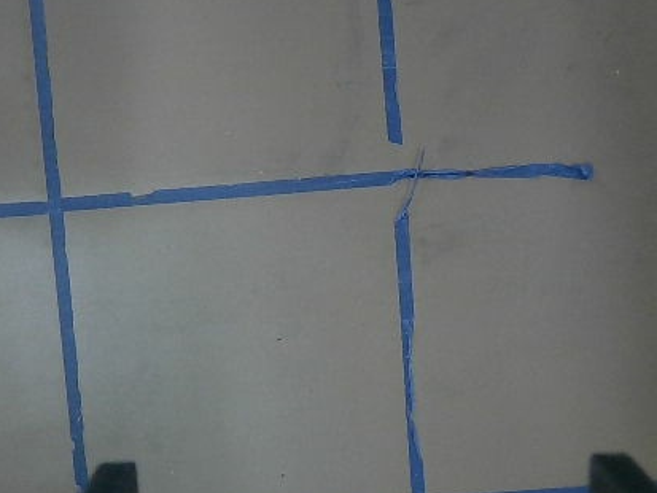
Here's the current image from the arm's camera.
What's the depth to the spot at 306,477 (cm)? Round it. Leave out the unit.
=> 55
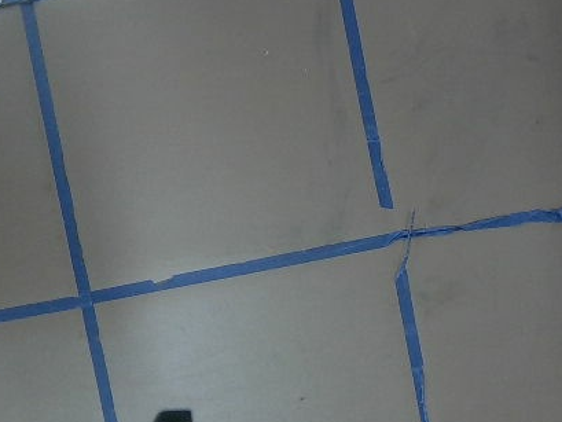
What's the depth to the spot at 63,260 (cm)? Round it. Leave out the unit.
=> 51
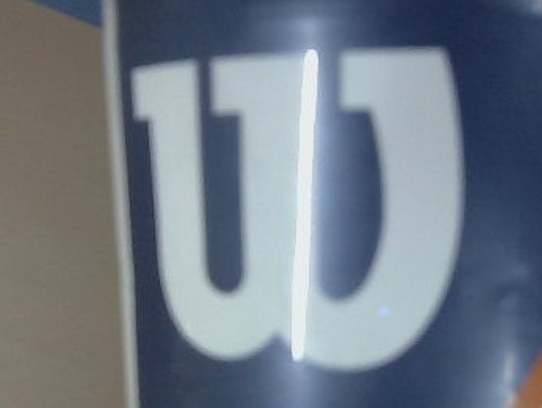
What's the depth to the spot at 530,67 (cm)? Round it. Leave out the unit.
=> 7
